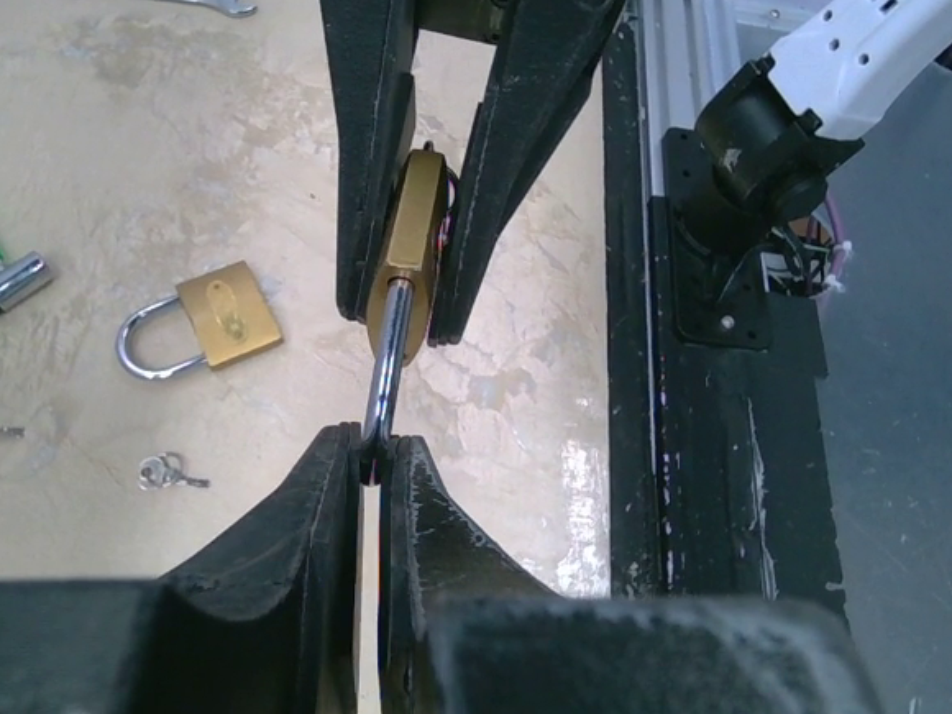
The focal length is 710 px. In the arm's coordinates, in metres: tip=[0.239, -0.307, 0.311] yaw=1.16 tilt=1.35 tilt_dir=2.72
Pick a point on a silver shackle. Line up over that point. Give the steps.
Silver shackle: pixel (384, 371)
Spot straight below the gripper: (377, 445)
Gap right in the picture ≈ 0.001 m
Gap up in the picture ≈ 0.008 m
Picture right, in the arm's axes = (cos(yaw), sin(yaw)) = (cos(1.16), sin(1.16)) = (0.399, 0.917)
Picture up, in the arm's axes = (-sin(yaw), cos(yaw)) = (-0.917, 0.399)
Move = gap right * picture right + gap up * picture up = 0.001 * (0.399, 0.917) + 0.008 * (-0.917, 0.399) = (-0.007, 0.004) m
Target = tip + move = (0.239, -0.307) + (-0.007, 0.004) = (0.232, -0.303) m
Length of the move = sqrt((-0.007)^2 + 0.004^2) = 0.008 m
Already lined up (within 0.02 m)? 0.008 < 0.02, so yes
